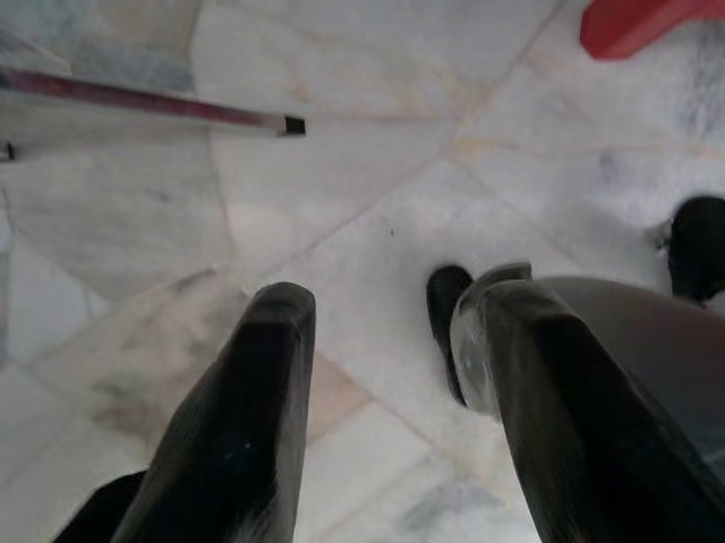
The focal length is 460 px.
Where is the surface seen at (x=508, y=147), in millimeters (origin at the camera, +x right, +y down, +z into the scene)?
(183, -164, 596)

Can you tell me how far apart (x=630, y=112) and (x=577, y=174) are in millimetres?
101

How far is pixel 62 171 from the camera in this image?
0.631 metres

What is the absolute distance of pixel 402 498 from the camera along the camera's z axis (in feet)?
2.177

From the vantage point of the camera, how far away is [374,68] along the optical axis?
590mm

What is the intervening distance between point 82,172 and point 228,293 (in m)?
0.261

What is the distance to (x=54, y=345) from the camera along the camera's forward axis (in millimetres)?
670

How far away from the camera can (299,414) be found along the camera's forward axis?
7.6 cm

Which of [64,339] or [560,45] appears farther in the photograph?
[64,339]

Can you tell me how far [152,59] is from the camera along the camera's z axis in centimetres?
60.3

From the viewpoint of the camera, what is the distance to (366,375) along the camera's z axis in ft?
2.108

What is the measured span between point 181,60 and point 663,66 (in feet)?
2.025

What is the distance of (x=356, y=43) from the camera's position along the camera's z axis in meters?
0.587

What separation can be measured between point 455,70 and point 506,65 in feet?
0.213

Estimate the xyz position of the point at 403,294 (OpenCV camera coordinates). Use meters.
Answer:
(0.050, 0.029, 0.626)

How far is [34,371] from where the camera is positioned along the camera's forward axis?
2.225ft

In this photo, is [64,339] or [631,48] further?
[64,339]

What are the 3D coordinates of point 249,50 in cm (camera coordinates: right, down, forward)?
(-15.2, -29.1, 59.4)

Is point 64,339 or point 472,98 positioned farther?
point 64,339

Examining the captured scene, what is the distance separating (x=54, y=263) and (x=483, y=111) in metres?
0.628

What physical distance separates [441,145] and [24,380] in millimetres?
694
